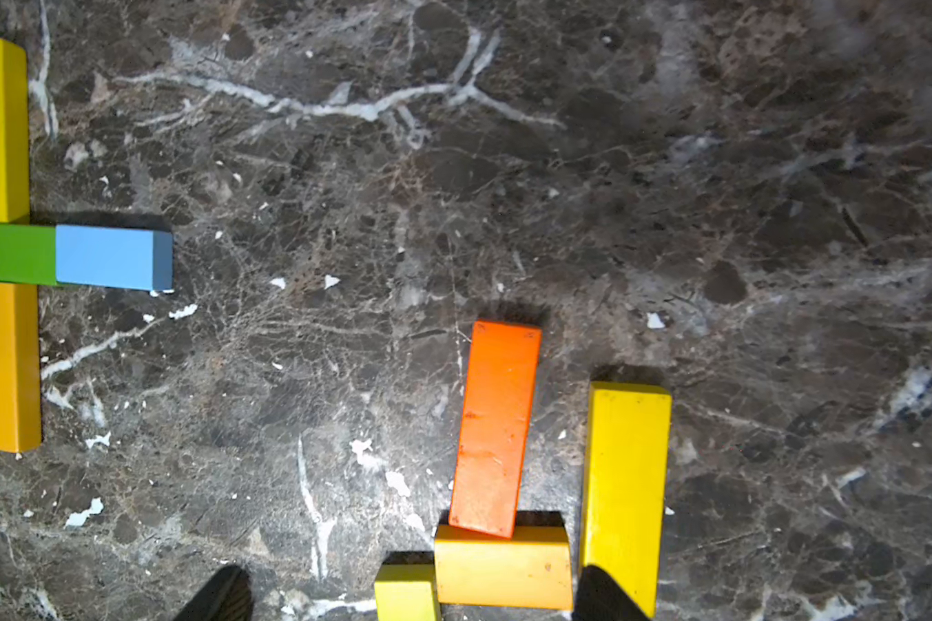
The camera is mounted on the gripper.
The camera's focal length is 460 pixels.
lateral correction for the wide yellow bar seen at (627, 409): right 3.5 in
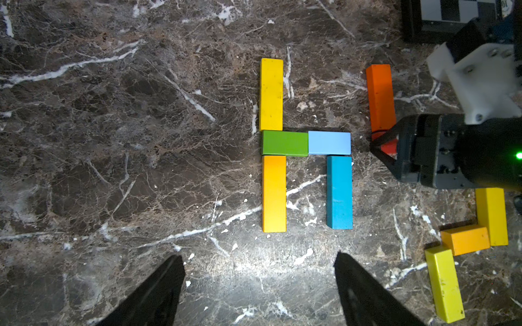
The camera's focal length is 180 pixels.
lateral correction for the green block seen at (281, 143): right 1.3 in
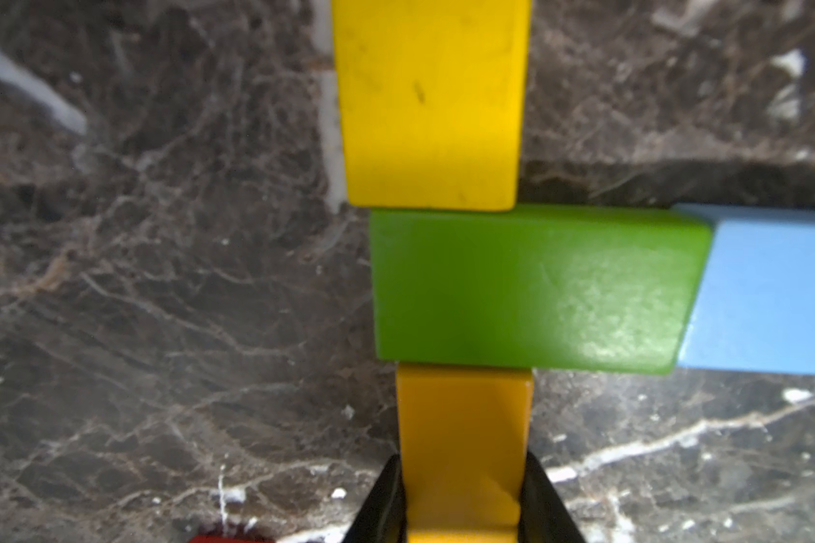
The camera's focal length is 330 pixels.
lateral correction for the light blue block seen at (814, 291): right 2.5 in
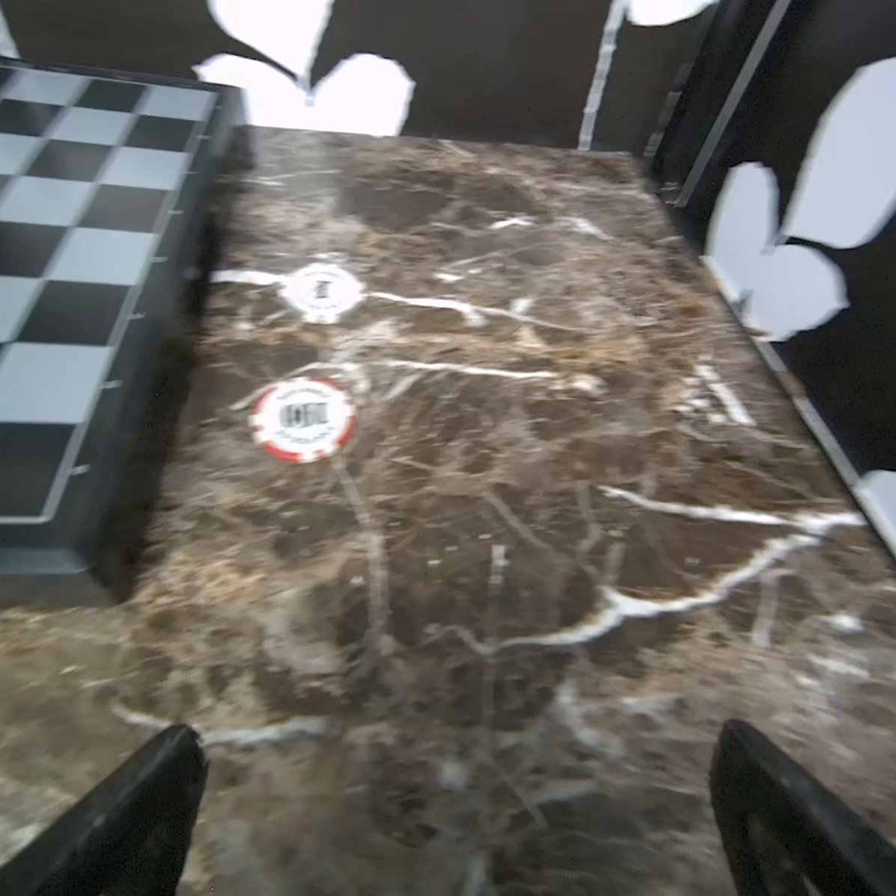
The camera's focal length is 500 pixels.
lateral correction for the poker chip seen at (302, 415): left 2.4 in
